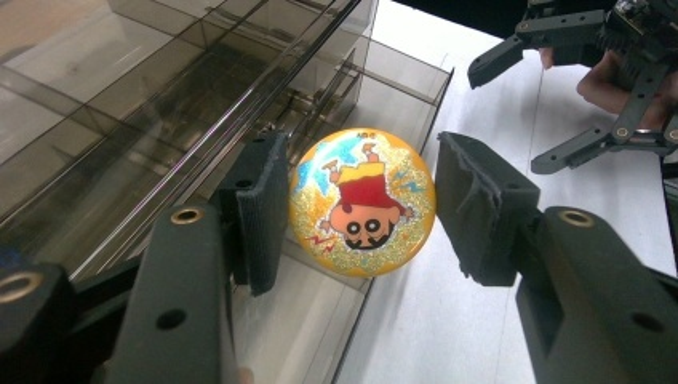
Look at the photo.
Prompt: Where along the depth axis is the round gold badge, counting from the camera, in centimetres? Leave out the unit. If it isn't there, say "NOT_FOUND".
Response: 9.1

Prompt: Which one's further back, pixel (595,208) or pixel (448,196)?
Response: pixel (595,208)

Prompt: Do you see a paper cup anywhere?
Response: No

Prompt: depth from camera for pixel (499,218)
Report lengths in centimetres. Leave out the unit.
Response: 7.3

